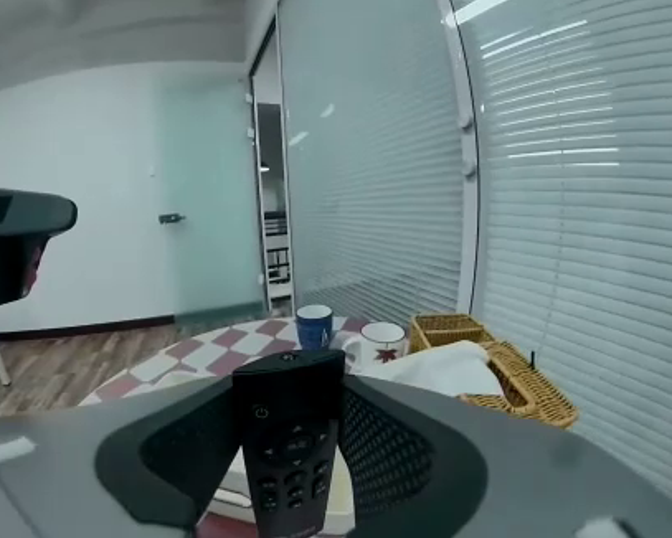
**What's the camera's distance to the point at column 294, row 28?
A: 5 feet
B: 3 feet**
B

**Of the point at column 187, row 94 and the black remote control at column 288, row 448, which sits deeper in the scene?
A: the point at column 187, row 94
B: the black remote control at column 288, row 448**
A

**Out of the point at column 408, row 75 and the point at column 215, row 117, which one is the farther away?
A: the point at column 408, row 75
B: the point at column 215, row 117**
B

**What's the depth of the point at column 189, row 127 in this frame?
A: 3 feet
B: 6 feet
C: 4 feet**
B

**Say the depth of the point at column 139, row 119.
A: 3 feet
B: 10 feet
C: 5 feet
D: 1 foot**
C

